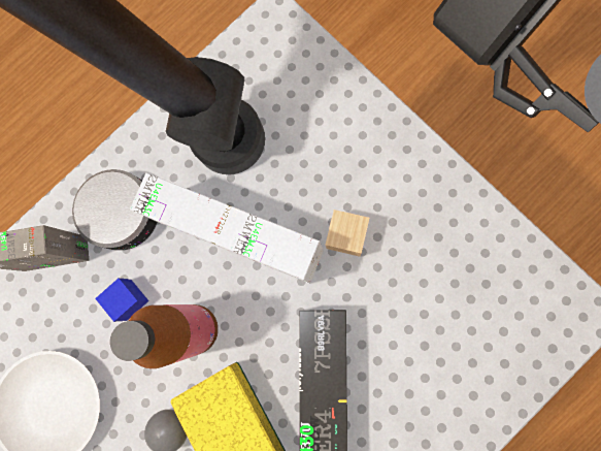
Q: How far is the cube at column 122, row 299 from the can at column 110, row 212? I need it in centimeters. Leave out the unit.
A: 9
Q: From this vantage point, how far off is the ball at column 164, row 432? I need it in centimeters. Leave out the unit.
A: 49
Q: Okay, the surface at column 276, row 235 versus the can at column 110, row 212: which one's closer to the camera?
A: surface at column 276, row 235
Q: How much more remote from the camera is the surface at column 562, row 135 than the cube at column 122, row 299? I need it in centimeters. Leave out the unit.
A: 75
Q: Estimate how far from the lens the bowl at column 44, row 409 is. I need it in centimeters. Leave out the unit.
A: 54
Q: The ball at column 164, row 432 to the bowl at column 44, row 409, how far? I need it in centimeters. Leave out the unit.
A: 15
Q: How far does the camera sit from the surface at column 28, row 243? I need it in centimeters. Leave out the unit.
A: 49
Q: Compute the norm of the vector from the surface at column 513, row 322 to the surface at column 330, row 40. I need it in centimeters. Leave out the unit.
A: 37
